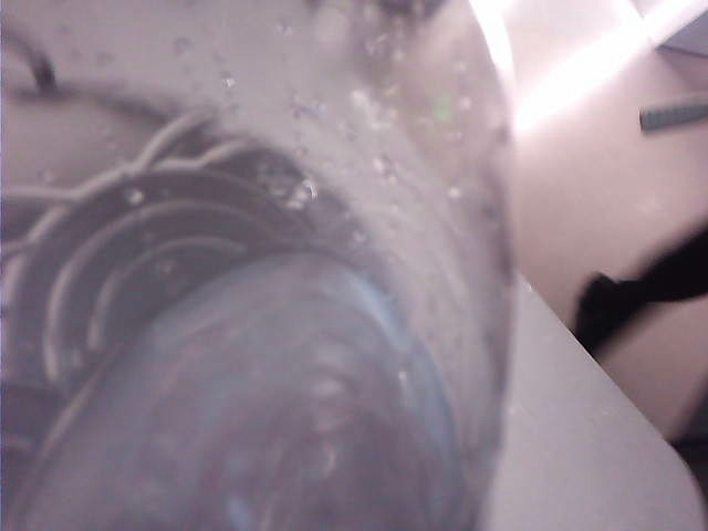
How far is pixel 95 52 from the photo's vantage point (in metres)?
0.241

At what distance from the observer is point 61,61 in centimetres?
22.9

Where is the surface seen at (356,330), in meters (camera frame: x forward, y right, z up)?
(0.270, -0.002, -0.036)

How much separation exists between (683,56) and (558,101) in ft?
8.809

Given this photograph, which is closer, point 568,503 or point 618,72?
point 568,503

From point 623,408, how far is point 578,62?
310.2 centimetres

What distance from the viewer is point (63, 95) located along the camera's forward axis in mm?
225

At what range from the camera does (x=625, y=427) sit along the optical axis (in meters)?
0.387

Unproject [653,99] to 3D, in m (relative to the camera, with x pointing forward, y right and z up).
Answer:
(3.575, 2.072, 1.167)

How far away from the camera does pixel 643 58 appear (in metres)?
3.833

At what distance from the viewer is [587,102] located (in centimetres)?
284.9

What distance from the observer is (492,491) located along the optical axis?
28.4cm

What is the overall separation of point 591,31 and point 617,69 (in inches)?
12.08

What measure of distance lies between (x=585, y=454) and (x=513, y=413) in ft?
0.237

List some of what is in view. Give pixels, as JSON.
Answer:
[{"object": "bottle", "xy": [253, 277]}]

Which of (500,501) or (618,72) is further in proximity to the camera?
(618,72)

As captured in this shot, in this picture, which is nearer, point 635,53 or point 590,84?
point 590,84

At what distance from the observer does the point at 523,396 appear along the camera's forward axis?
0.332 m
